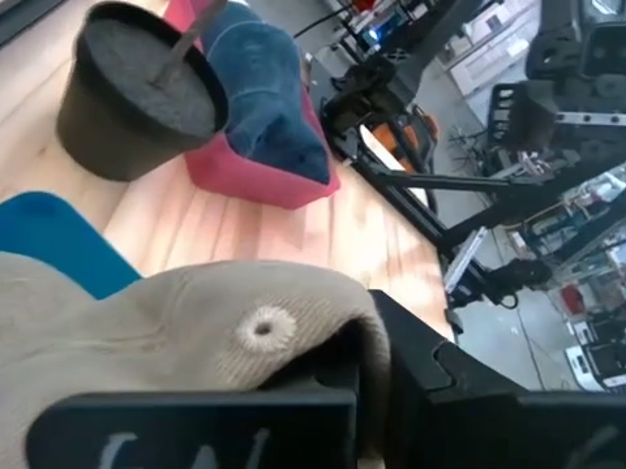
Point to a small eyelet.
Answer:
(258,325)

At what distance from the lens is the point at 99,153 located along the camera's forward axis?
13.25 inches

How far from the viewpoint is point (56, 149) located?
1.116 ft

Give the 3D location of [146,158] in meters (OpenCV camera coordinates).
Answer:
(-0.132, -0.061, 0.340)

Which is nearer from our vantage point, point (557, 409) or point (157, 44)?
point (557, 409)

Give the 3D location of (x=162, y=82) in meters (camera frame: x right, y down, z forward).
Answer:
(-0.117, -0.119, 0.333)

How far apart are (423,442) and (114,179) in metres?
0.364

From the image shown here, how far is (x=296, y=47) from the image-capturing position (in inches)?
20.36

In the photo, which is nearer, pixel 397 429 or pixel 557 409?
pixel 557 409

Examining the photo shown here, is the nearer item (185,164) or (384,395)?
(384,395)

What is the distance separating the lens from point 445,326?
768 mm

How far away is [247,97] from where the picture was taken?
1.488 ft

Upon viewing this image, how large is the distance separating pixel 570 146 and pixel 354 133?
442 mm

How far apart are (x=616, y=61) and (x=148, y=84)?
0.402 meters

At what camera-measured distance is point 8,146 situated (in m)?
0.312

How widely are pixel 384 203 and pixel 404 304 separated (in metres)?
0.217

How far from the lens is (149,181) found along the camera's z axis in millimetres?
397

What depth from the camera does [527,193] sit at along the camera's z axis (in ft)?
2.624
